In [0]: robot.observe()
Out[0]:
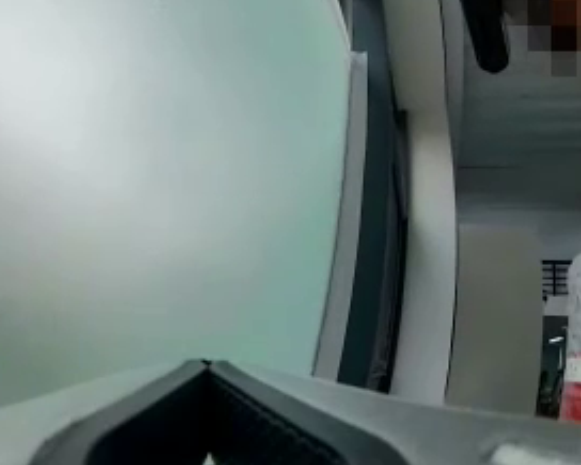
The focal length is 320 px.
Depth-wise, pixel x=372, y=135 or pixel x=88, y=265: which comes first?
pixel x=88, y=265
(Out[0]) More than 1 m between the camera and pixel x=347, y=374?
nope
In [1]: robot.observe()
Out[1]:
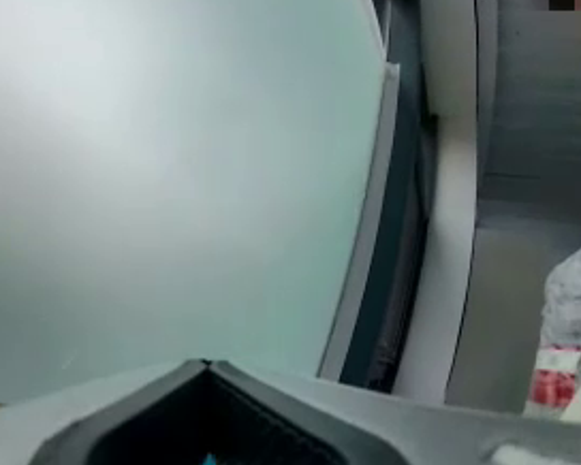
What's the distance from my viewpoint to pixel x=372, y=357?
0.859 m
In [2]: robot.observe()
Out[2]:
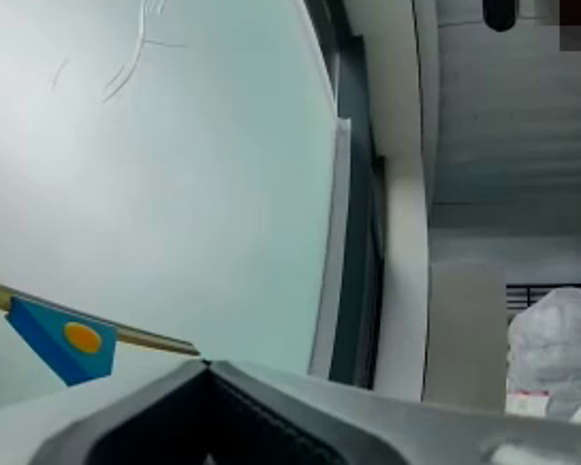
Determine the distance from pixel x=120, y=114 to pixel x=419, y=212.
1.991 m
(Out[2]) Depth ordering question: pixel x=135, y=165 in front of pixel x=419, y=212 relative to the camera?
yep
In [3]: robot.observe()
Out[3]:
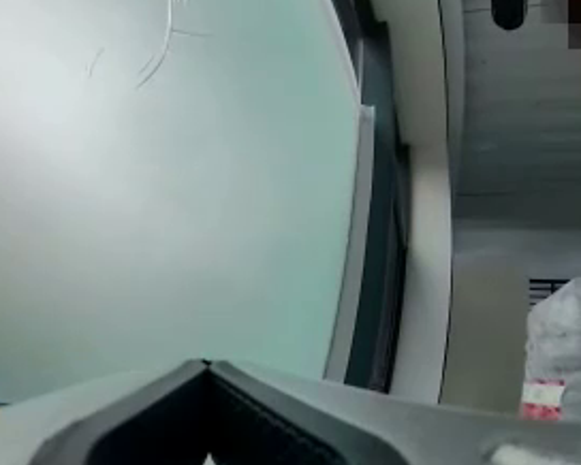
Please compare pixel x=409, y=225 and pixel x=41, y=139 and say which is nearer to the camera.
pixel x=41, y=139
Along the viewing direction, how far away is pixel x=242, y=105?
0.415 m
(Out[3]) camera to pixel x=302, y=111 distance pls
0.624 m
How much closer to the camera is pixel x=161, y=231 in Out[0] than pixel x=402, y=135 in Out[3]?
1.797 m
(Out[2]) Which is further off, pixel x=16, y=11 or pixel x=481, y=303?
pixel x=481, y=303
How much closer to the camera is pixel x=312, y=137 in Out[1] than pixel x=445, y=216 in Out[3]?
1.315 m
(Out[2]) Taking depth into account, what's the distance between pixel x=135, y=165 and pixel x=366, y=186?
0.933 m
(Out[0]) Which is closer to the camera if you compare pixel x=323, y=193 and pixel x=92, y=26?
pixel x=92, y=26
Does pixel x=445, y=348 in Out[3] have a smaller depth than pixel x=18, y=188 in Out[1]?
nope
